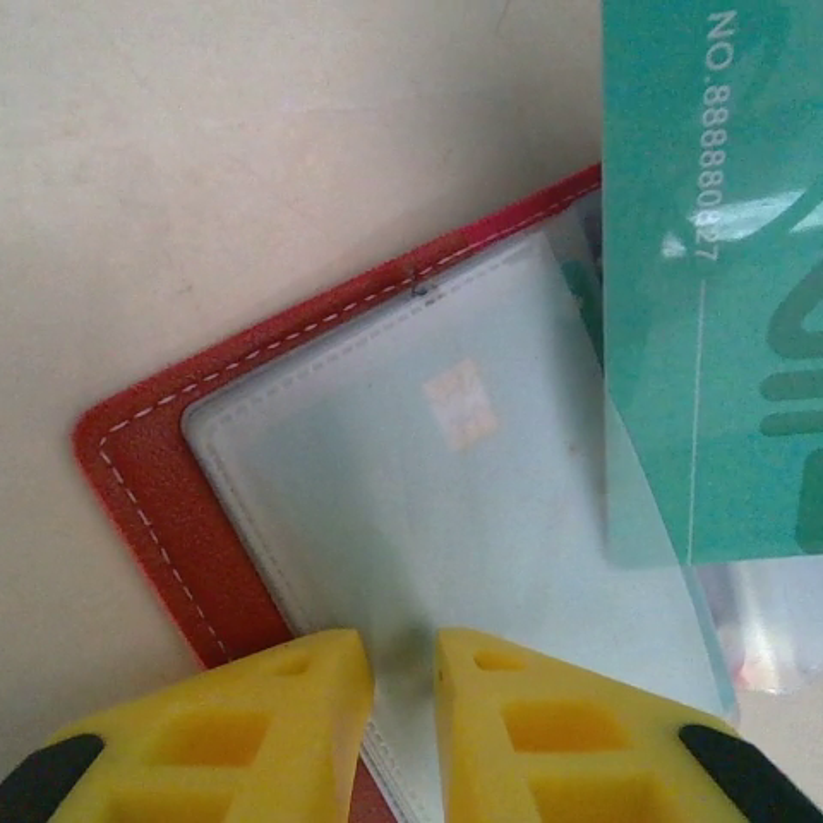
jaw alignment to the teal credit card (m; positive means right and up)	0.04, 0.07
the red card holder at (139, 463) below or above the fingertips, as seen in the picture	above
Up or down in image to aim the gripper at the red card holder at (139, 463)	up
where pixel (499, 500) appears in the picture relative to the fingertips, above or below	above
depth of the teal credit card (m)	0.07
